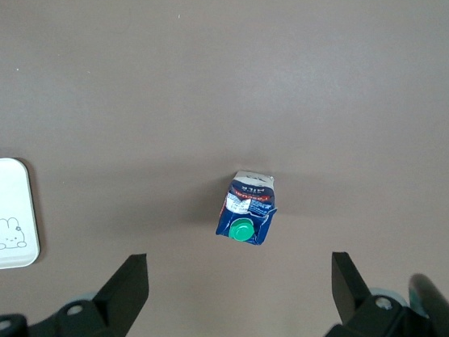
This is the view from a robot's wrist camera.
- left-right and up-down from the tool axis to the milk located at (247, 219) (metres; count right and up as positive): -0.004, -0.073
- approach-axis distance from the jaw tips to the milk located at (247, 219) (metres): 0.258
